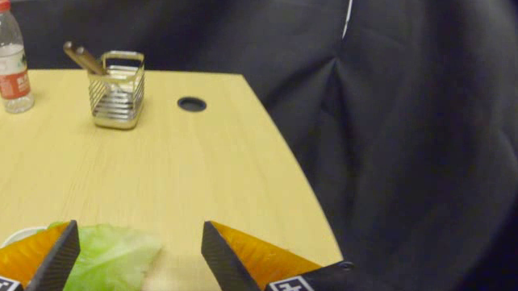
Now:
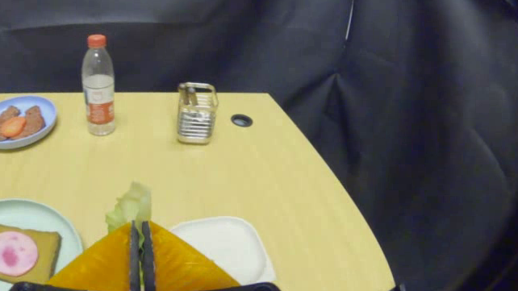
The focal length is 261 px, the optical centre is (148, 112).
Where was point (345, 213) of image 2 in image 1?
[315, 250]
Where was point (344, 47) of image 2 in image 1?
[343, 27]
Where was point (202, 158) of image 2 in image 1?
[118, 144]
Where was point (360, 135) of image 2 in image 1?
[362, 135]
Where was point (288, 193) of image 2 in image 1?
[222, 211]
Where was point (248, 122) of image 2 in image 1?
[201, 107]
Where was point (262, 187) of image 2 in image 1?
[182, 196]
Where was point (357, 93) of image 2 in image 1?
[360, 81]
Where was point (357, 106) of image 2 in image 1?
[360, 98]
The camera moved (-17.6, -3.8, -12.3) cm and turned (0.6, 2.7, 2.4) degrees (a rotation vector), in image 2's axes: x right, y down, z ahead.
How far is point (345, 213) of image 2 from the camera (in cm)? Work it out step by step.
In image 1: (315, 250)
Lens distortion: too large to triangulate
Depth ~ 33.7 cm
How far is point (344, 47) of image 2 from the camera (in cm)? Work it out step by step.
In image 1: (343, 27)
Lens distortion: too large to triangulate
Depth ~ 72.4 cm
